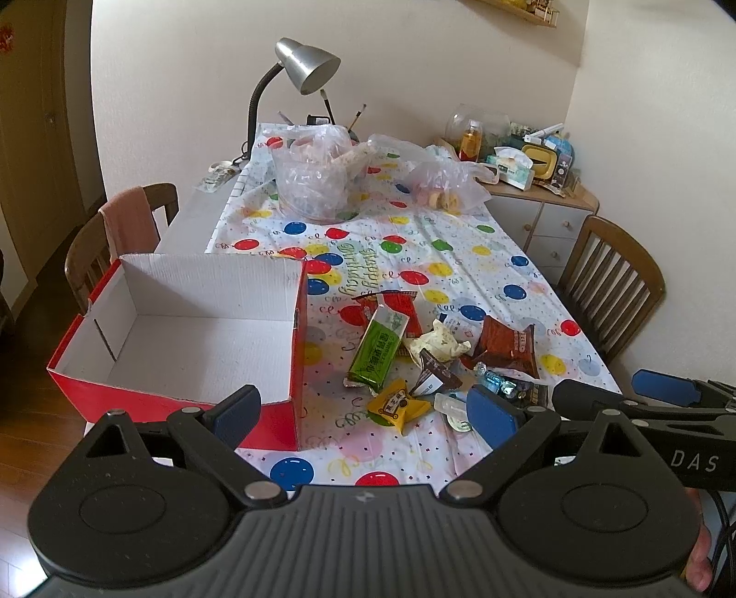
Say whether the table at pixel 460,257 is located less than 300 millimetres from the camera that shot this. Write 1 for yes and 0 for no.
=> 0
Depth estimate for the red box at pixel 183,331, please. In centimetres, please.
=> approx. 43 centimetres
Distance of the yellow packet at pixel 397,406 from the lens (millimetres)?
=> approx. 364 millimetres
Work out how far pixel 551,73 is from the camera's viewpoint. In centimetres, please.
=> approx. 95 centimetres
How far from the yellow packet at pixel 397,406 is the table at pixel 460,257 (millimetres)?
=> approx. 384 millimetres
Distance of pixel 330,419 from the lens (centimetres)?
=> approx. 36 centimetres
